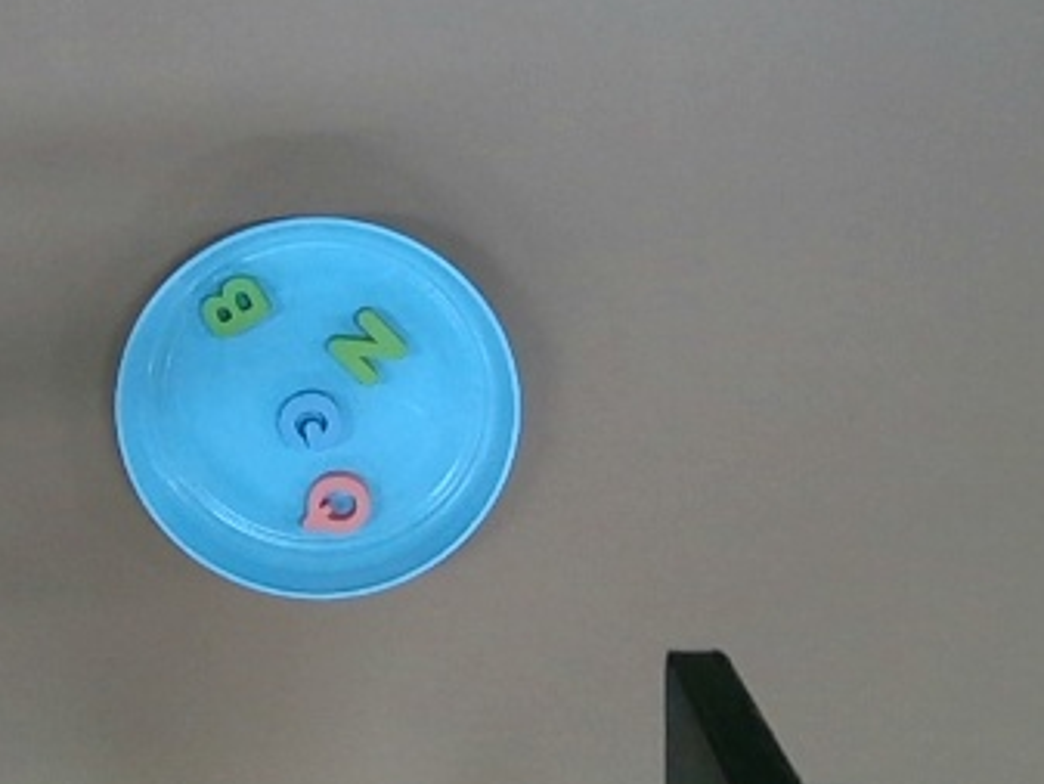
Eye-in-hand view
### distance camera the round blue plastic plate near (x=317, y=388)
0.602 m from the camera.

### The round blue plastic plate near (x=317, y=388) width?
It's about 0.197 m across.

